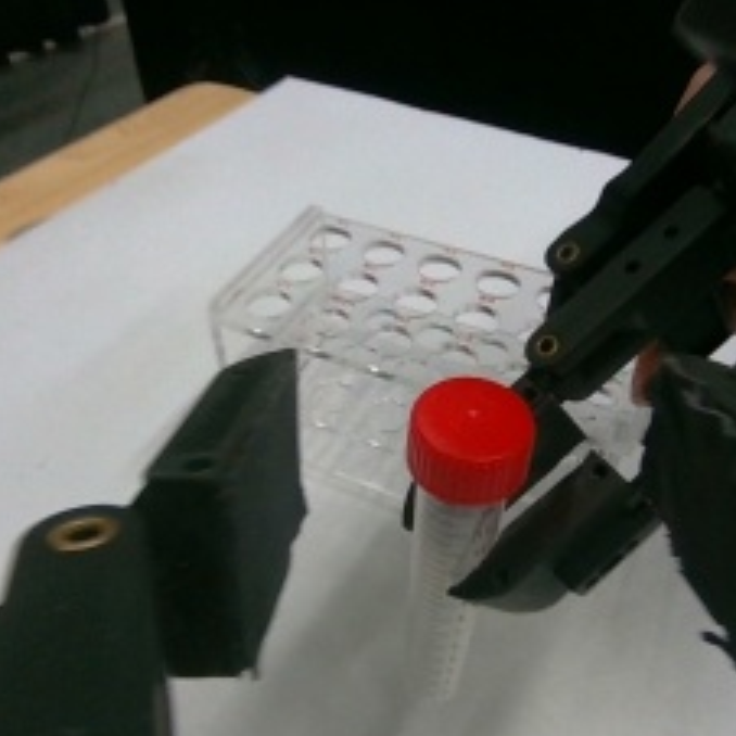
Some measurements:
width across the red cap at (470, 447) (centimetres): 2.0
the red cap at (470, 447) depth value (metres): 0.113
